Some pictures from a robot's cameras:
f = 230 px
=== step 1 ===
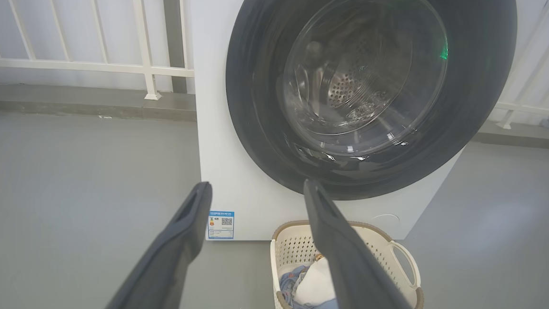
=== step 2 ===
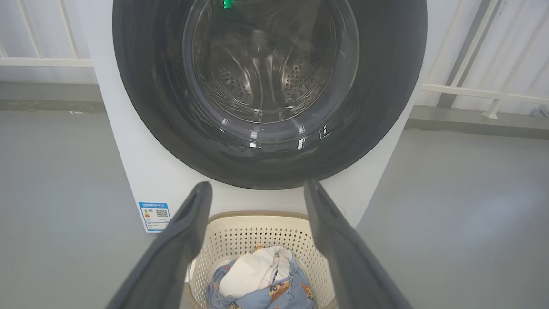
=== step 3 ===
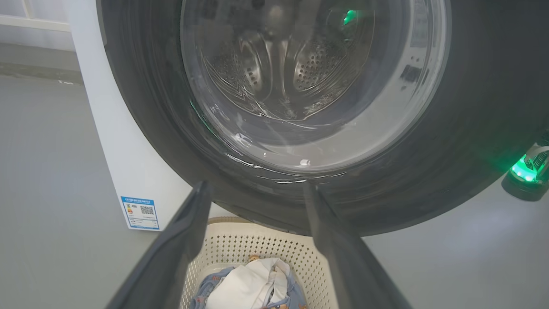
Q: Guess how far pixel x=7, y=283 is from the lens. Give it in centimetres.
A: 40.9 cm.
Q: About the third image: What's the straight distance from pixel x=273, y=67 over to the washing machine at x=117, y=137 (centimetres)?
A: 28.6 cm.
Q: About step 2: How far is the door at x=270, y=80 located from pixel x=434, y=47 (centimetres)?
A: 29.9 cm.
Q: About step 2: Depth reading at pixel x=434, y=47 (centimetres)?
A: 41.9 cm.
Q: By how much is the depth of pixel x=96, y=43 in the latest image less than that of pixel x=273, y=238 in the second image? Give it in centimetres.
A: 30.0 cm.
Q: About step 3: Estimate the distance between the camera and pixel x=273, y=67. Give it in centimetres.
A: 38.4 cm.
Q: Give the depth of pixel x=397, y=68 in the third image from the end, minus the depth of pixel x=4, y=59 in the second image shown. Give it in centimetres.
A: -50.2 cm.
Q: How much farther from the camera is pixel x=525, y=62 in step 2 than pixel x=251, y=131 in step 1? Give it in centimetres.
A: 77.6 cm.
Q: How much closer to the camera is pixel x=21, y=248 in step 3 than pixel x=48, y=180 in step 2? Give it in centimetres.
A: 27.0 cm.
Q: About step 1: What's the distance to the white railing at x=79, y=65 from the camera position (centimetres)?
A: 103.1 cm.
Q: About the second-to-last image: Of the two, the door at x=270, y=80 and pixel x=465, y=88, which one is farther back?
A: Pixel x=465, y=88.
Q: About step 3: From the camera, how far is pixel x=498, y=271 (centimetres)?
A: 67.5 cm.
